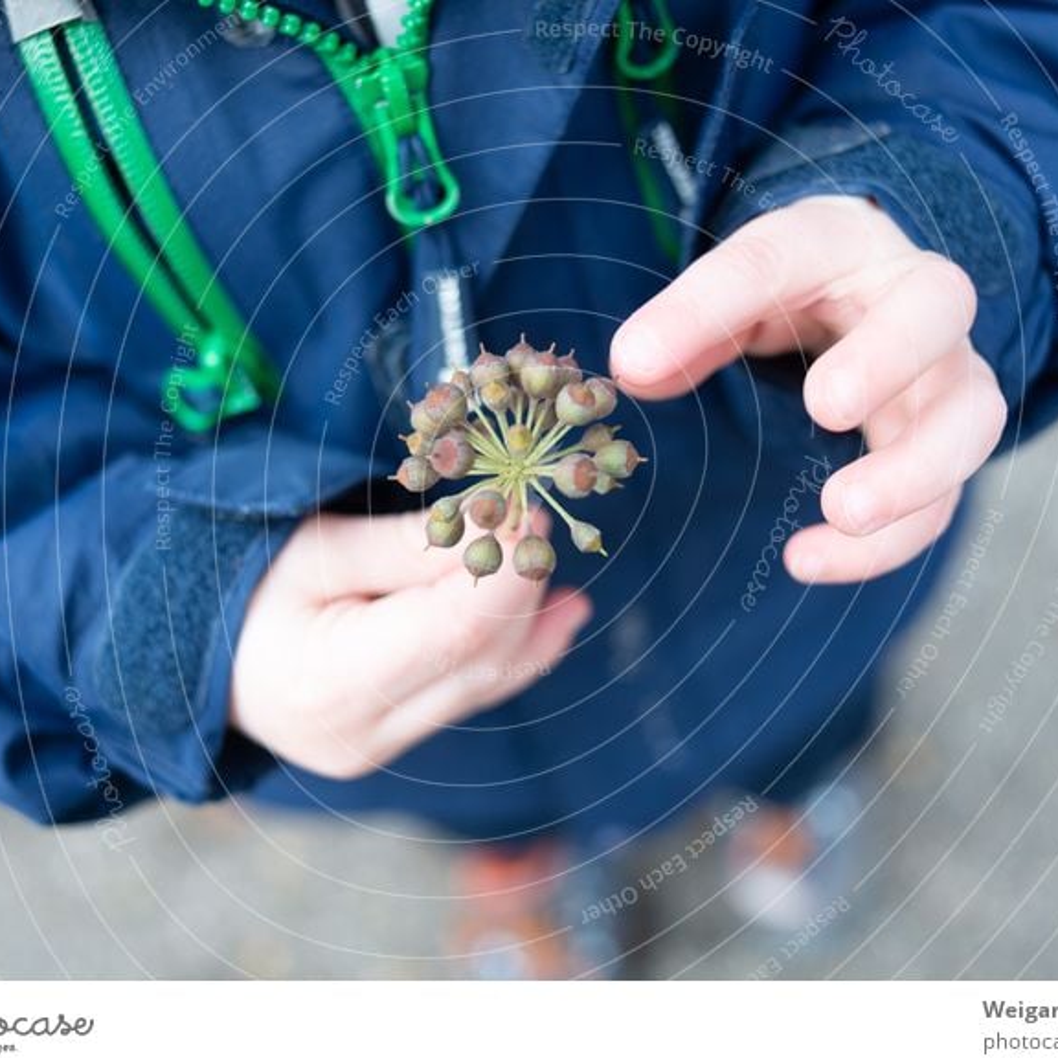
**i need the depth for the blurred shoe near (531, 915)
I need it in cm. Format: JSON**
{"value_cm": 68.7}

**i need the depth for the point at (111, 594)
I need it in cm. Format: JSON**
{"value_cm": 52.0}

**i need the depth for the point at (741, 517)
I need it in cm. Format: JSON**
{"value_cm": 60.0}

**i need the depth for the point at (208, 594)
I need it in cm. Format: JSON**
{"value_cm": 52.0}

